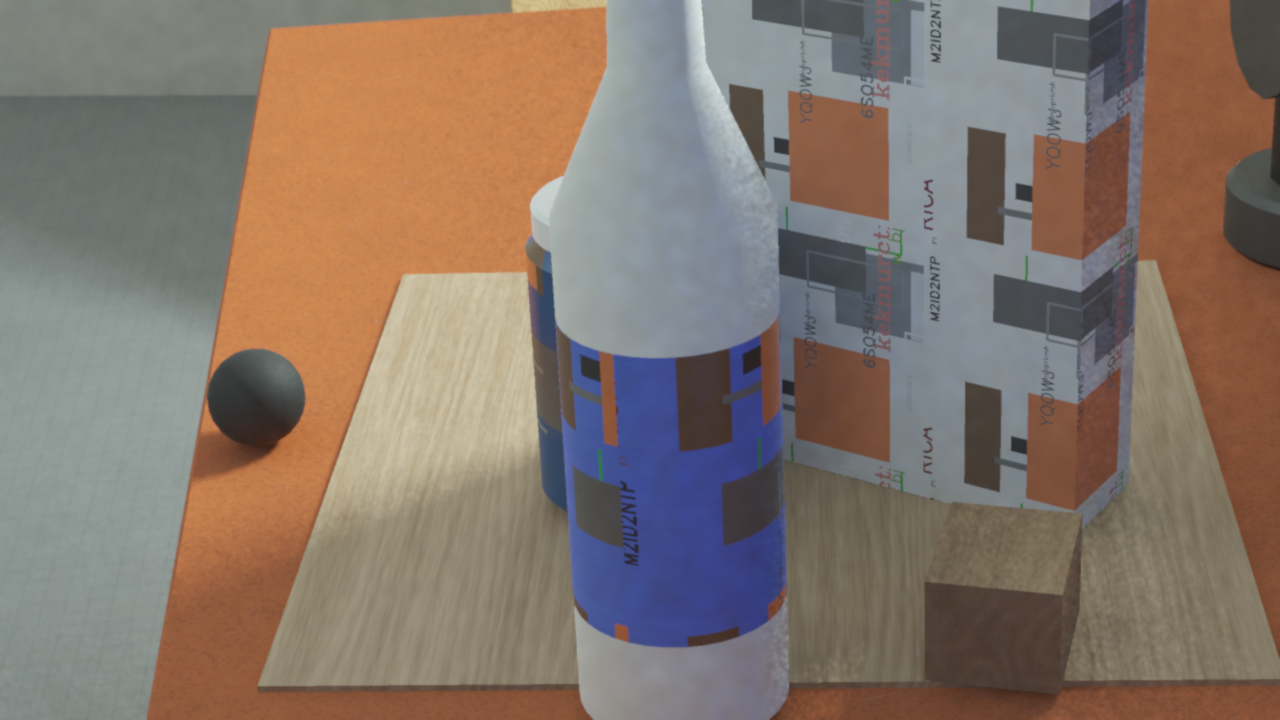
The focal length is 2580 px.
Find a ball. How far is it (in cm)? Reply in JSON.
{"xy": [256, 397], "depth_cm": 110.6}
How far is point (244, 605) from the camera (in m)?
1.01
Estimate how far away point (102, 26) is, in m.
3.70
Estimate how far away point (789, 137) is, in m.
1.02
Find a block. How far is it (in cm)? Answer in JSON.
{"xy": [1003, 597], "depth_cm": 90.8}
